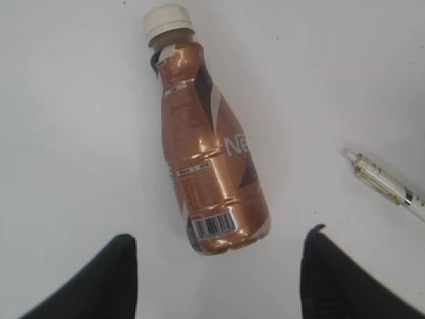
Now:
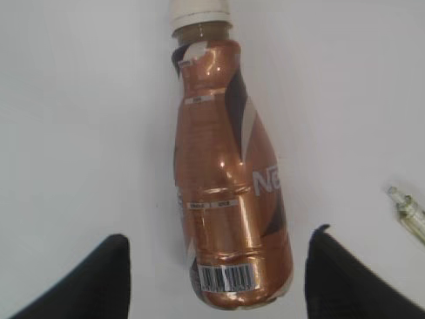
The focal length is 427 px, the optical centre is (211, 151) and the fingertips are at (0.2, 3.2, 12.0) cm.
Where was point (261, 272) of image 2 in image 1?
[241, 216]
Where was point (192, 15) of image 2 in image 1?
[161, 26]
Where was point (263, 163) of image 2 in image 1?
[231, 131]
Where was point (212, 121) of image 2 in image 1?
[186, 104]
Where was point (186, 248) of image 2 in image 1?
[181, 211]
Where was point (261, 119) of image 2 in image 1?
[226, 100]
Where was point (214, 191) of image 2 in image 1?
[195, 156]
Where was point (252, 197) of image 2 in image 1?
[226, 158]
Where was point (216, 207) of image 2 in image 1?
[198, 169]
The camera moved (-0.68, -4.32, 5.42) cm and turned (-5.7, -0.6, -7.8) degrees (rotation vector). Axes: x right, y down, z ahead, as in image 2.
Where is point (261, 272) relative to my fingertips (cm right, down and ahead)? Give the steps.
Same point in image 1: (241, 216)
Lens distortion: small
Without the rotation = (241, 216) rotated by (5.7, 0.6, 7.8) degrees = (239, 177)
Parallax in y = 177 - 272 = -95 px
Pixels from centre = 177 - 151 = 26 px
Depth = (focal length · move down - pixels from centre · move ahead) / parallax = (427 · (-4.32) - 26 · 5.42) / (-95) = (-1844.64 - 140.92) / (-95) = -1985.56 / (-95) = 20.9 cm
Right of the camera = (x - centre x) · depth / focal length = (261 - 211) · 20.9 / 427 = 2.4 cm
Down from the camera = (y - centre y) · depth / focal length = (272 - 151) · 20.9 / 427 = 5.9 cm
Offset = (right, down, depth) - fingertips = (2.4, 5.9, 20.9) - (0.2, 3.2, 12.0) = (2.2, 2.7, 8.9) cm
Between the fingers? no
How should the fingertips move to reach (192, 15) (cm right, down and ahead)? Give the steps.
Same point in image 1: (161, 26)
Lens distortion: small
Without the rotation = (161, 26) rotated by (5.7, 0.6, 7.8) degrees = (185, -27)
Parallax in y = -27 - 15 = -42 px
Pixels from centre = -27 - 151 = -178 px
Depth = (focal length · move down - pixels from centre · move ahead) / parallax = (427 · (-4.32) - (-178) · 5.42) / (-42) = (-1844.64 - (-964.76)) / (-42) = -879.88 / (-42) = 20.9 cm
Right of the camera = (x - centre x) · depth / focal length = (192 - 211) · 20.9 / 427 = -0.9 cm
Down from the camera = (y - centre y) · depth / focal length = (15 - 151) · 20.9 / 427 = -6.7 cm
Offset = (right, down, depth) - fingertips = (-0.9, -6.7, 20.9) - (0.2, 3.2, 12.0) = (-1.1, -9.9, 8.9) cm
Between the fingers? no
